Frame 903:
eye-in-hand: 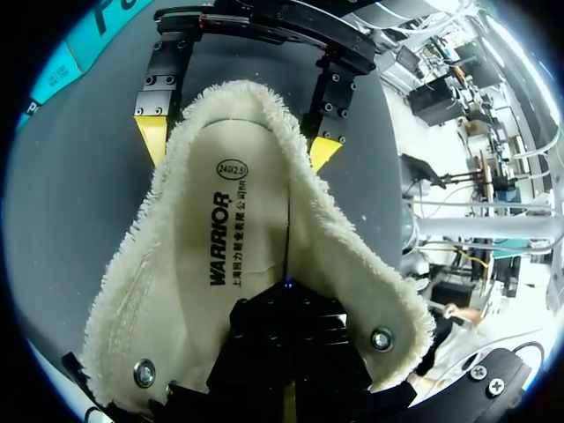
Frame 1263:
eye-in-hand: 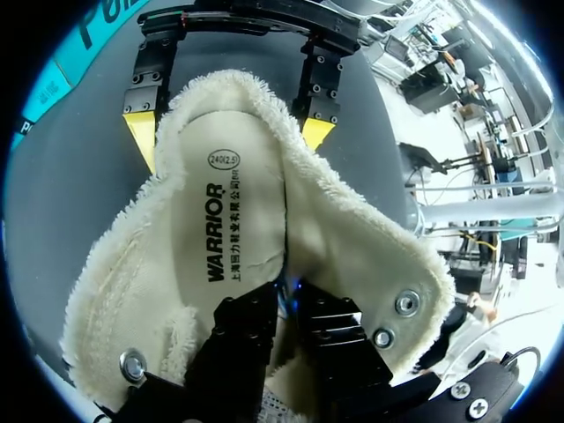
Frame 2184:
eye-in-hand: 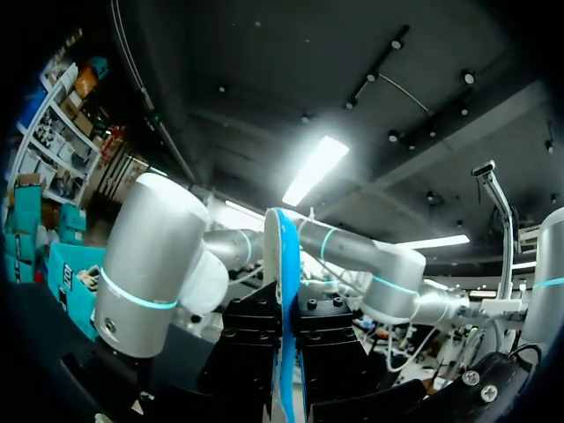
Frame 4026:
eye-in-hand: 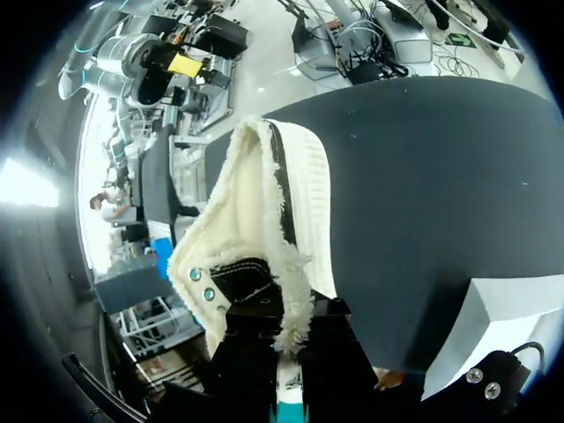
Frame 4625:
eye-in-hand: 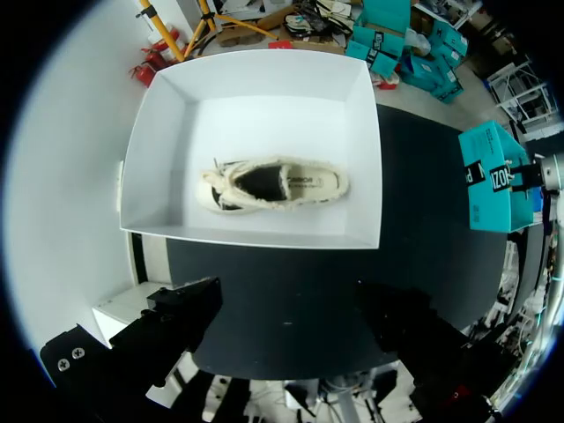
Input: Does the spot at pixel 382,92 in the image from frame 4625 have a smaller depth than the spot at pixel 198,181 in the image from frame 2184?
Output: yes
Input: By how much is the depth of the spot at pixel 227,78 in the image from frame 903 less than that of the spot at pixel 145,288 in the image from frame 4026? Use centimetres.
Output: 110.9 centimeters
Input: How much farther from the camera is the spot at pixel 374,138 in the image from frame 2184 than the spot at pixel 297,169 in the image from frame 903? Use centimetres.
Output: 221.8 centimeters
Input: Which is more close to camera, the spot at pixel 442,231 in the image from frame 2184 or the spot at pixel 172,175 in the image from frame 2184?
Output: the spot at pixel 442,231 in the image from frame 2184
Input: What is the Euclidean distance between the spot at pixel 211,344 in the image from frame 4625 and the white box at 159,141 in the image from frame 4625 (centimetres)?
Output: 46.7 centimeters
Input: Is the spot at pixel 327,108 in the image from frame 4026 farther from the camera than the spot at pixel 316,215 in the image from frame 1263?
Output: yes
